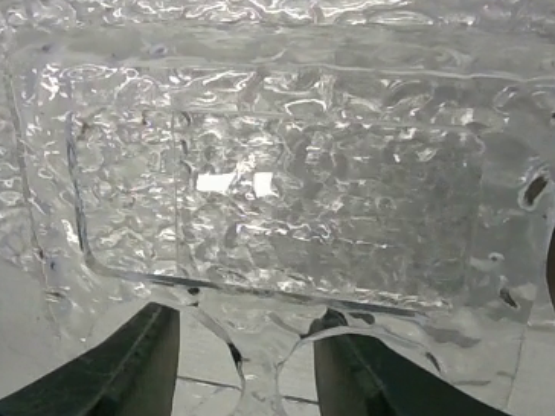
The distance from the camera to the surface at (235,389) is 23.1 cm.
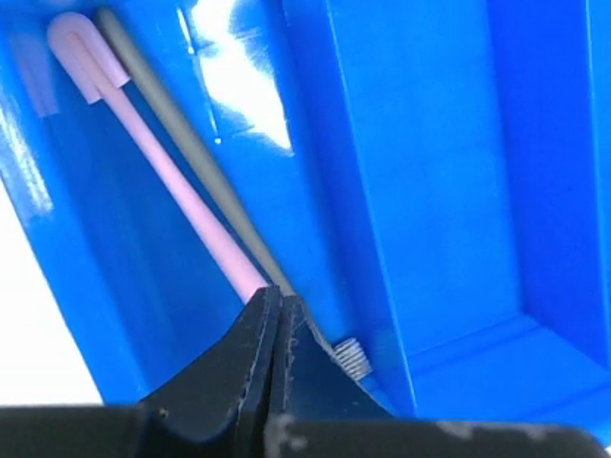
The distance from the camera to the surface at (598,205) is 20.7 cm.
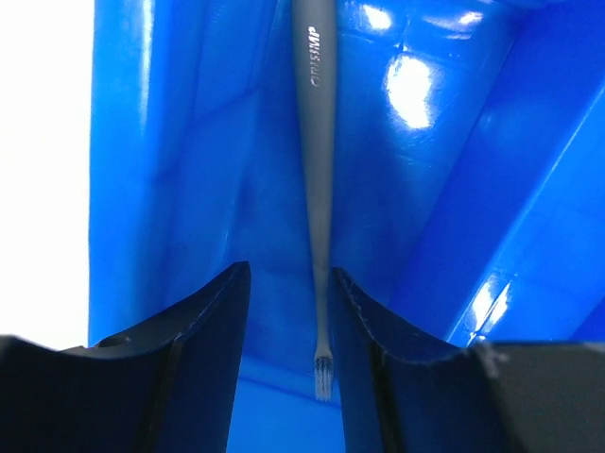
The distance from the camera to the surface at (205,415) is 8.5 cm.
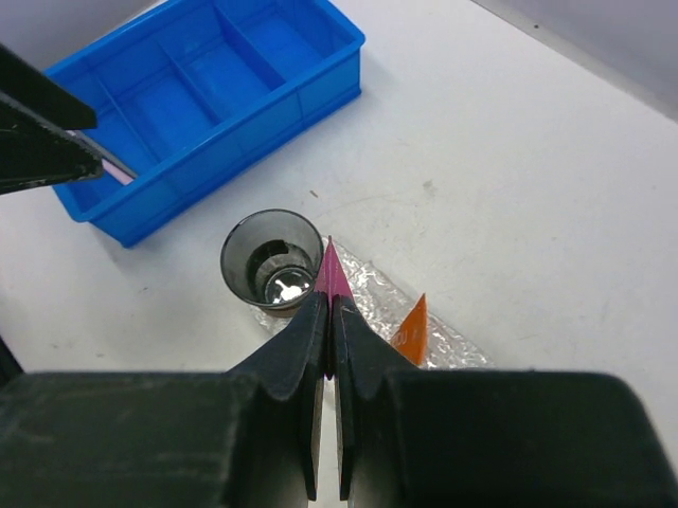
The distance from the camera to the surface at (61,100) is 25.1 cm.
